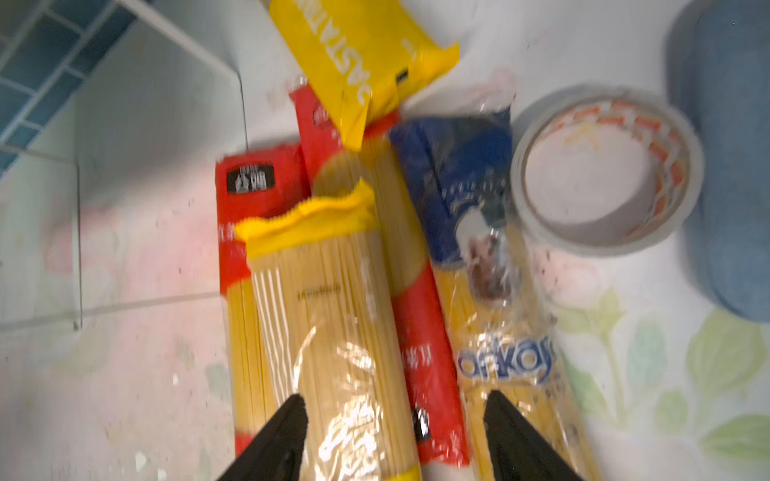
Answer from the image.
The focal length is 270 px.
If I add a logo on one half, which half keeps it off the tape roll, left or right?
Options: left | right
left
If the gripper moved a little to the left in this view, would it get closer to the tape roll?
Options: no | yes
no
